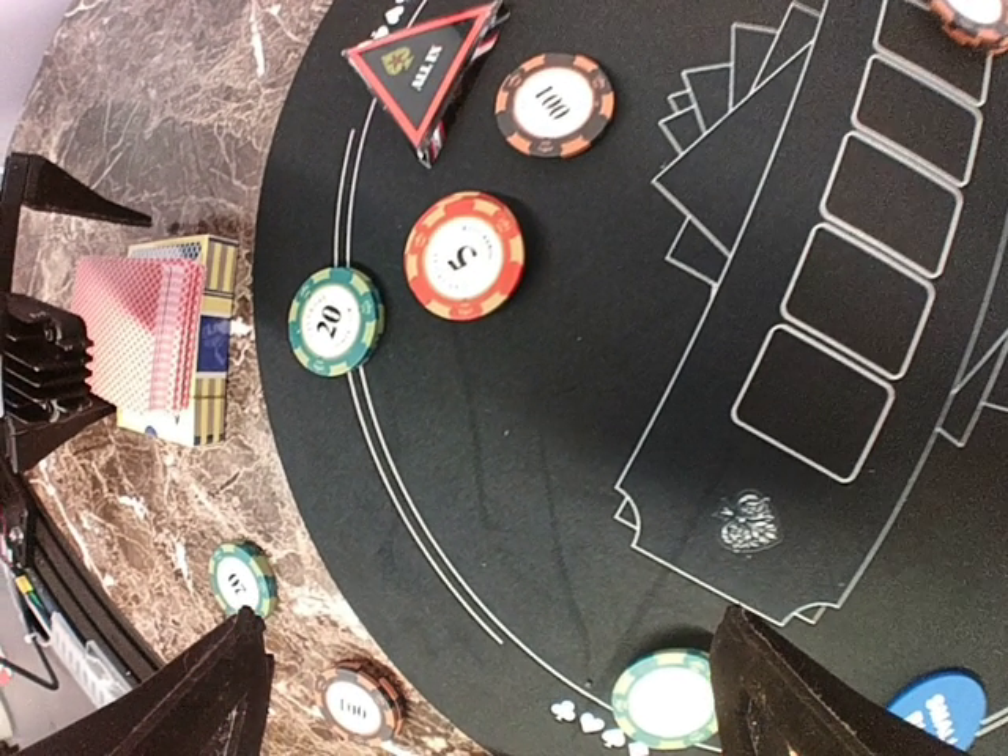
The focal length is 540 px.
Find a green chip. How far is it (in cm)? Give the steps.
Position in the image: (334, 320)
Edge pixels: (337, 268), (337, 377)
Apparent span = 377 - 268 = 109 px
True span: about 4.0 cm
Distance = focal length * true span / apparent span = 540 * 4.0 / 109 = 19.8 cm
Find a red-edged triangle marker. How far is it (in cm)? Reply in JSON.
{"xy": [422, 65], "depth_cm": 17.4}
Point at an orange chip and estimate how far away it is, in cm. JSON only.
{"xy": [552, 106], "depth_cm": 16.2}
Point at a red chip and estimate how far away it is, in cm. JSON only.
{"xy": [465, 257], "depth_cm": 16.9}
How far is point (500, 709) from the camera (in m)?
0.177
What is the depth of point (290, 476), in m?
0.206
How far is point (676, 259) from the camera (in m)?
0.157
